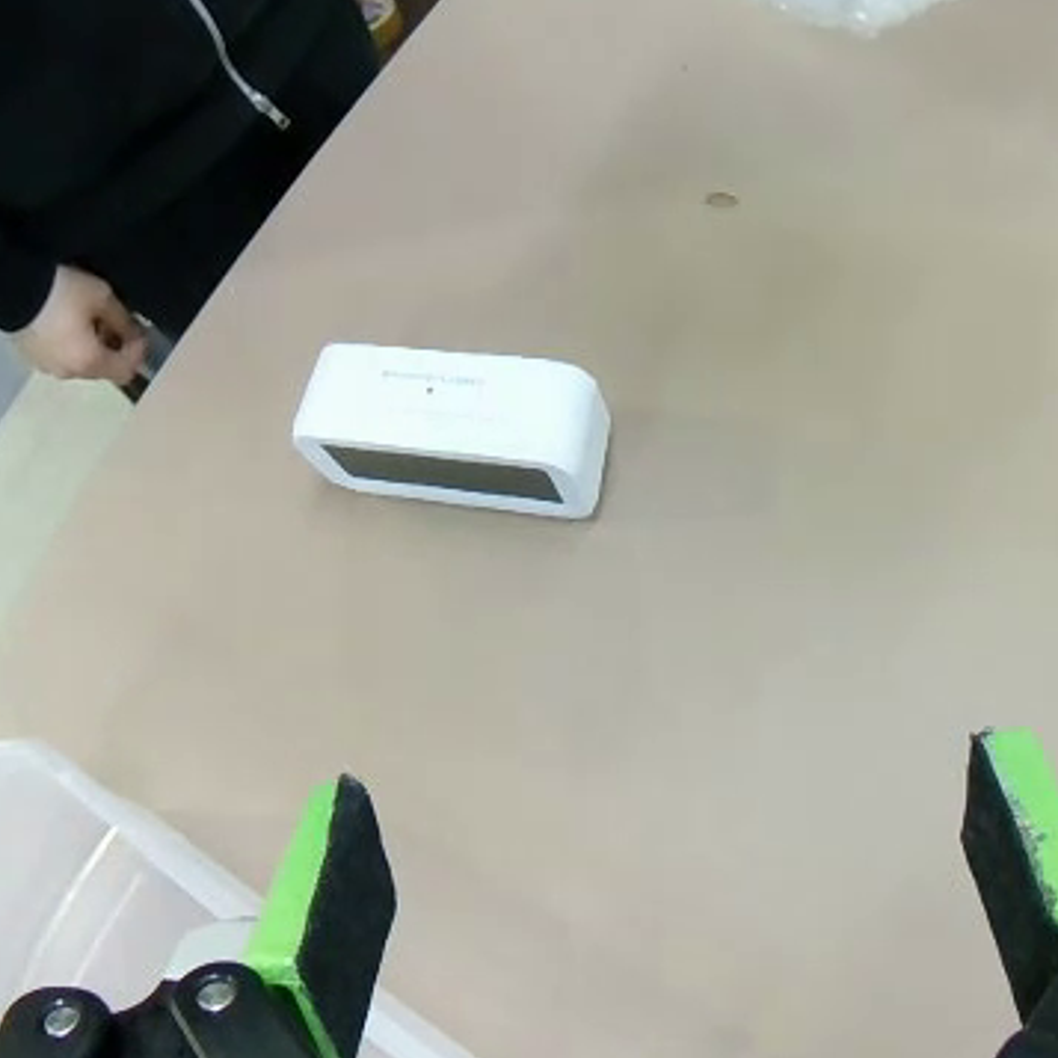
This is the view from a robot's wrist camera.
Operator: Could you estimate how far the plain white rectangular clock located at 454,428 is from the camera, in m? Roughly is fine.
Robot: 0.45 m
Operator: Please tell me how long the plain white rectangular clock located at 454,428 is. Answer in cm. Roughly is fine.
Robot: 14 cm
